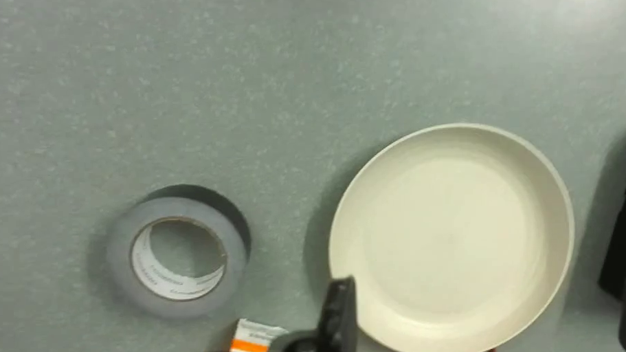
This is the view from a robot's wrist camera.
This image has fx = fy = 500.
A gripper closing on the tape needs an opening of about 11 cm.
